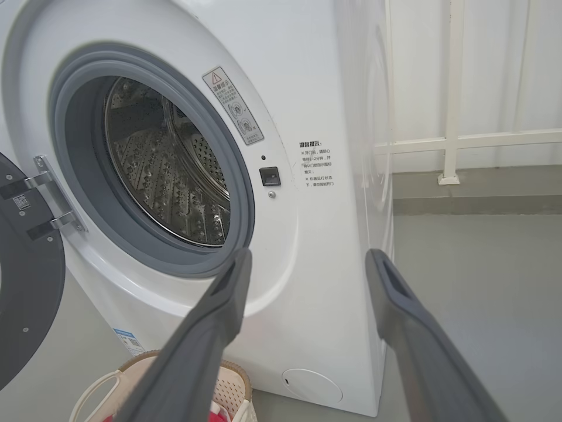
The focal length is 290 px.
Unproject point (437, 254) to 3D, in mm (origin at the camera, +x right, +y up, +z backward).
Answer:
(444, -125, -793)

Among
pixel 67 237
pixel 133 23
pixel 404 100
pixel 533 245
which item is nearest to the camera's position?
pixel 133 23

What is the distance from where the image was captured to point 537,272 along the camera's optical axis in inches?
25.73

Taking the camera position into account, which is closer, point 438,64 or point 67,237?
point 67,237

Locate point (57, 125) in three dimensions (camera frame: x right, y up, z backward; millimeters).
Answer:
(-302, 115, -395)

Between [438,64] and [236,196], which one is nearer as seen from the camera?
[236,196]

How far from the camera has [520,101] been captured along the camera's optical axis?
780 mm

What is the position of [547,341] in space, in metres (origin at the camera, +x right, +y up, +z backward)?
(0.507, -0.251, -0.502)

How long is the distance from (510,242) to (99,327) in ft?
3.926

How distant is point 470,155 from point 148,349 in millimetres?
1140

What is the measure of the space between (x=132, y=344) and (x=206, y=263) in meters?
0.372

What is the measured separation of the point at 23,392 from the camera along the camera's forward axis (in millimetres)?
693

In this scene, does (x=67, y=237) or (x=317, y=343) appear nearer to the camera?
(x=317, y=343)

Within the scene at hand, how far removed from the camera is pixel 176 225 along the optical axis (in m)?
0.574

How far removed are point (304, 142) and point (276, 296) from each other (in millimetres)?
215

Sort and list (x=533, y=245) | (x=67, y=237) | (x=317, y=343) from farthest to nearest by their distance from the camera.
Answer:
(x=533, y=245) → (x=67, y=237) → (x=317, y=343)

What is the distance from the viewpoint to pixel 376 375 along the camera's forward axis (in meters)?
0.403

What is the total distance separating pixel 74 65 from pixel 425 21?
88.7cm

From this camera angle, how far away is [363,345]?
0.362 meters

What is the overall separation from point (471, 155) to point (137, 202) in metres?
1.064

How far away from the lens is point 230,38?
240 millimetres

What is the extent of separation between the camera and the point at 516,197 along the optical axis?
844 mm

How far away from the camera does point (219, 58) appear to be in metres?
0.267
